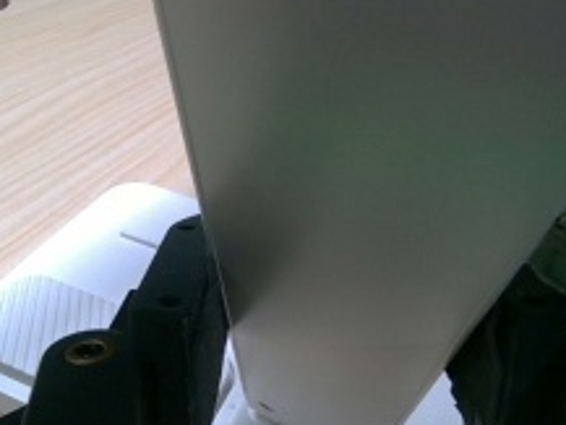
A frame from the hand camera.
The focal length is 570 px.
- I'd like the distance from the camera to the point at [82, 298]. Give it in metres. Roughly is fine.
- Approximately 0.20 metres
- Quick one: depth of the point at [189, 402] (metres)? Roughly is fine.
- Approximately 0.08 metres
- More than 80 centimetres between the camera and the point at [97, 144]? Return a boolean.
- False
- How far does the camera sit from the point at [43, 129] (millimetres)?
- Approximately 318 millimetres
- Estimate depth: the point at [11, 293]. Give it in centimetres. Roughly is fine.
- Approximately 20 centimetres
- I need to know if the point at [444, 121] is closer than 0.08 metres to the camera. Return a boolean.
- True
